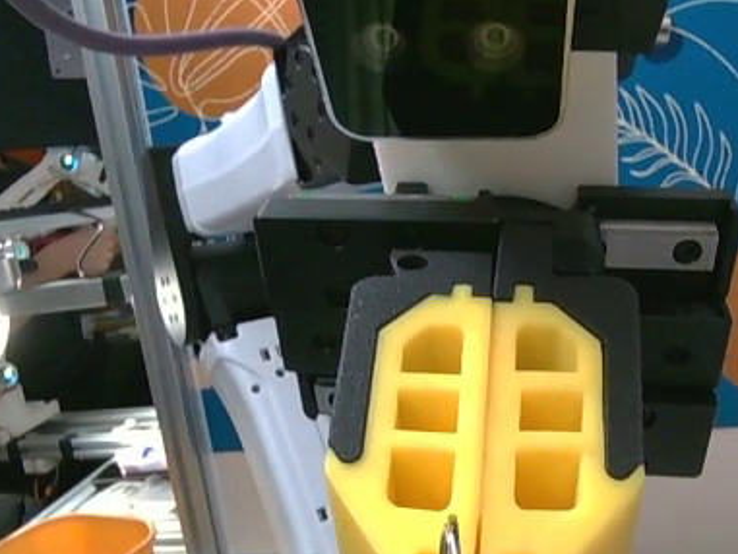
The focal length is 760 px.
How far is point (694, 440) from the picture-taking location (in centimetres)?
16.4

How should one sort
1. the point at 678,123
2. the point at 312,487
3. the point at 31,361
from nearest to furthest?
the point at 312,487 → the point at 678,123 → the point at 31,361

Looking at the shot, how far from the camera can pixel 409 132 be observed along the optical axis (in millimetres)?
142

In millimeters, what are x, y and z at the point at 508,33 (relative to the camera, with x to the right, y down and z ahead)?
(22, -38, 121)

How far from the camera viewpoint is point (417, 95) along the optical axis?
0.14m

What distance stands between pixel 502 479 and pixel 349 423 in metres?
0.03

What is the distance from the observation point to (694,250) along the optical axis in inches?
6.12

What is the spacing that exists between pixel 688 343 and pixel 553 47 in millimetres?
75

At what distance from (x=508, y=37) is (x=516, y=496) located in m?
0.07

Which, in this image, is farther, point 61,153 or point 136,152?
point 61,153

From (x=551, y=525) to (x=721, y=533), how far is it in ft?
2.35

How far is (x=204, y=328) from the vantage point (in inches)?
18.83

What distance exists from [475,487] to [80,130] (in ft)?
2.84

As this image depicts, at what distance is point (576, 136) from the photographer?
0.508 feet

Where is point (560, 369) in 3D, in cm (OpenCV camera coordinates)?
(3.3, 1.6, 12.9)

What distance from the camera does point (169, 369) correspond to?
30.50 inches

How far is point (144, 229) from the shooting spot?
753 millimetres

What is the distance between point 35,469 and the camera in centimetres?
124.4

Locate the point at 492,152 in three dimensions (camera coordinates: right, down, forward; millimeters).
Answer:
(27, -27, 165)

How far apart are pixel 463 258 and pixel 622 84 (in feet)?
1.86

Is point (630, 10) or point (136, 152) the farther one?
point (136, 152)

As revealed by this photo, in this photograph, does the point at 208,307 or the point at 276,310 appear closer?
the point at 276,310

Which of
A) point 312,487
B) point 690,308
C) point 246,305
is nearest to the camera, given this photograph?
point 690,308
